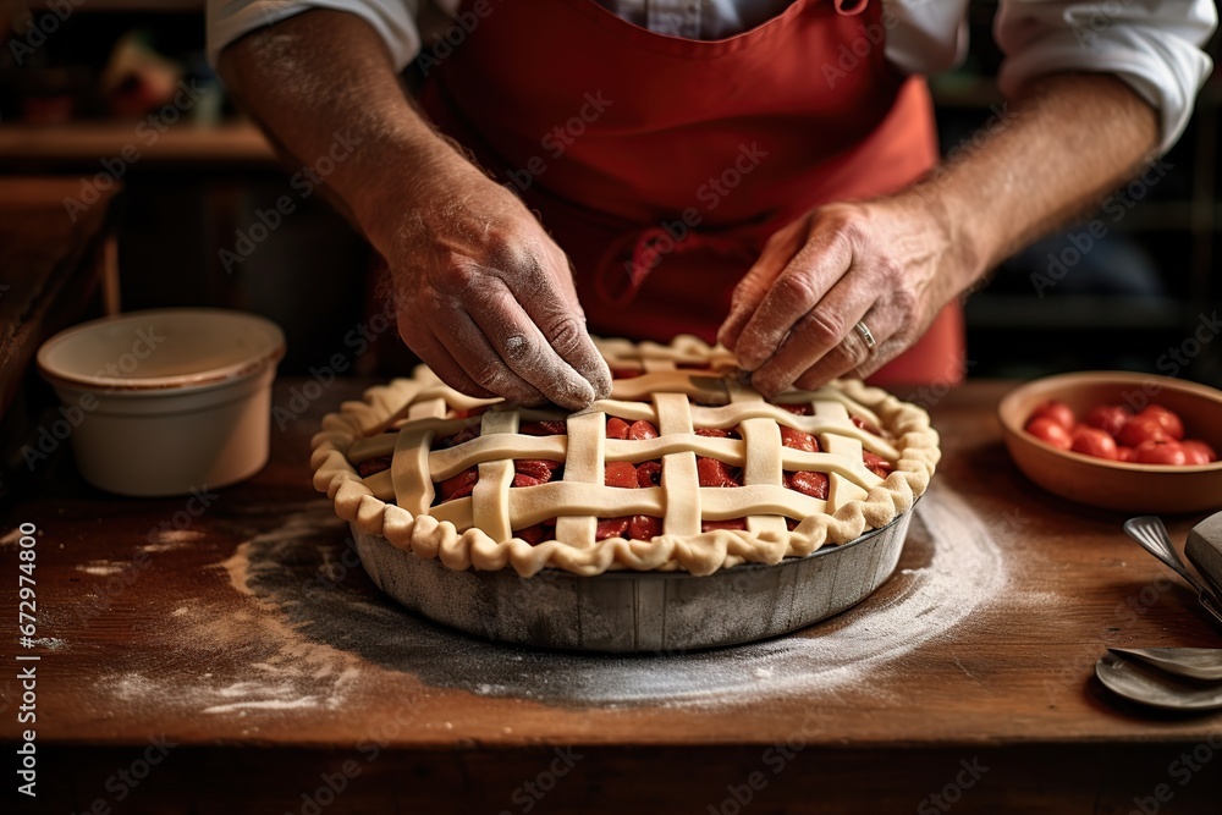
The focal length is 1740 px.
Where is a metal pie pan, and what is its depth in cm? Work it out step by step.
Position in the image: (640, 599)
Opposite edges: (381, 589), (890, 574)
Size in the image = √((890 - 381)² + (589 - 574)²) = 509 px
Real size ≈ 22.2 cm
Distance = focal length · real size / size in the image = 1740 · 22.2 / 509 = 75.9 cm
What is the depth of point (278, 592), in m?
0.81
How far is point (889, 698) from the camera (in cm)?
72.8
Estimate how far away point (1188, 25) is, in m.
0.94
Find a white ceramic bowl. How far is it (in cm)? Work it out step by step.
Position in the image: (165, 398)
Opposite edges: (43, 428), (270, 391)
Size in the image = √((270 - 43)² + (428 - 391)²) = 230 px
Real size ≈ 11.9 cm
Distance = focal length · real size / size in the image = 1740 · 11.9 / 230 = 90.0 cm
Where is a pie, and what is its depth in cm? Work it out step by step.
Position in the image: (625, 469)
Opposite edges: (317, 474), (937, 460)
Size in the image = √((937 - 317)² + (474 - 460)²) = 620 px
Real size ≈ 28.5 cm
Distance = focal length · real size / size in the image = 1740 · 28.5 / 620 = 80.0 cm
